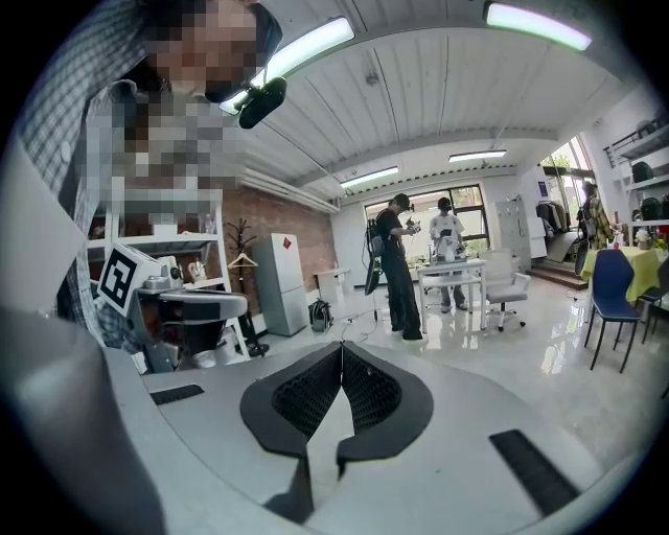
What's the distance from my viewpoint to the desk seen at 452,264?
Roughly 154 centimetres.

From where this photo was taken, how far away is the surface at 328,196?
It's roughly 447 centimetres from the lens.

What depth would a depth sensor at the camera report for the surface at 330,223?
It's roughly 504 centimetres from the lens.

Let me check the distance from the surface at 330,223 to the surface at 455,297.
Roughly 405 centimetres in a straight line.

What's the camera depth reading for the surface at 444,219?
Depth: 194 centimetres.

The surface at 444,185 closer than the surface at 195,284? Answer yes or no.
No.

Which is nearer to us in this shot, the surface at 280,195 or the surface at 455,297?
The surface at 455,297 sits closer.

